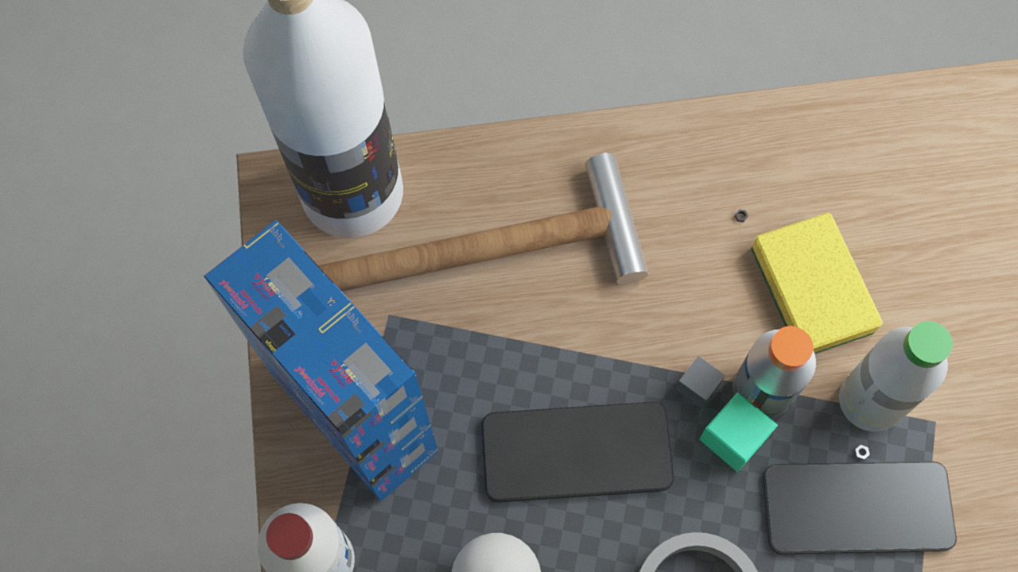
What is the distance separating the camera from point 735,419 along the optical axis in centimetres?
94.0

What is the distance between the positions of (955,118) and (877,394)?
30.8 cm

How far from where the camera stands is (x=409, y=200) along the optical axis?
105.1 cm

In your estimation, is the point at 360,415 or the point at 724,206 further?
the point at 724,206

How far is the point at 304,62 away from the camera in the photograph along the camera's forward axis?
801mm

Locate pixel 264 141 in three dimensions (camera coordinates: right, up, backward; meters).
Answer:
(-0.423, 0.250, -2.120)

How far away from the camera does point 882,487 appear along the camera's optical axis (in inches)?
37.46

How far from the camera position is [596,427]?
0.971 m

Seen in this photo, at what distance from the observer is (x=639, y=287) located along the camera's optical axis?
1.021m

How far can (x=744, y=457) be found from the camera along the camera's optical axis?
93.0cm

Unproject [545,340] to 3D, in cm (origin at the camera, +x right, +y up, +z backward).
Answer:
(3.0, -4.5, -100.6)

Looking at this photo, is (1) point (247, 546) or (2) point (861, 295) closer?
(2) point (861, 295)

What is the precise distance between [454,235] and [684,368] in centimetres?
22.3

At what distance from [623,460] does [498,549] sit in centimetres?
13.5

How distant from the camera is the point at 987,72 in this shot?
108.9 cm

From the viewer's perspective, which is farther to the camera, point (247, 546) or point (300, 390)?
point (247, 546)

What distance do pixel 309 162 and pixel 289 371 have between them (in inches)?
7.99
